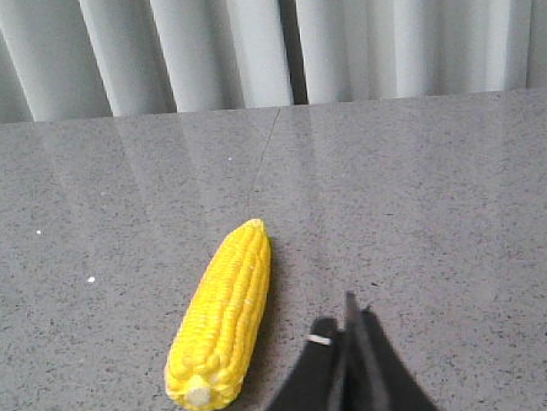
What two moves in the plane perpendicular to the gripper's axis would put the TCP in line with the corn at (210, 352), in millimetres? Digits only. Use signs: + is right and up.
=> -77, -136
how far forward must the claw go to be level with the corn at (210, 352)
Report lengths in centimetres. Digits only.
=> 19.8
